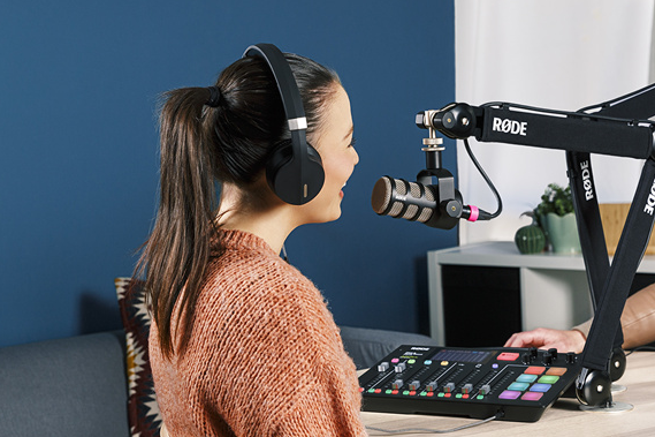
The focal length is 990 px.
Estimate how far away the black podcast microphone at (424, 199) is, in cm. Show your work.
Opposite edges: (372, 208), (478, 209)
True size across the line of sight: about 14.0 cm
Size in pixels = sqrt((478 - 372)^2 + (209 - 208)^2) = 106 px
Distance from the camera = focal length * true size / size in pixels = 990 * 14.0 / 106 = 130.8 cm
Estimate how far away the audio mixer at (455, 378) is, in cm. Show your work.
Opposite edges: (362, 374), (574, 385)
True size across the line of sight: about 35.1 cm
Size in pixels = sqrt((574 - 362)^2 + (385 - 374)^2) = 212 px
Distance from the camera = focal length * true size / size in pixels = 990 * 35.1 / 212 = 163.9 cm
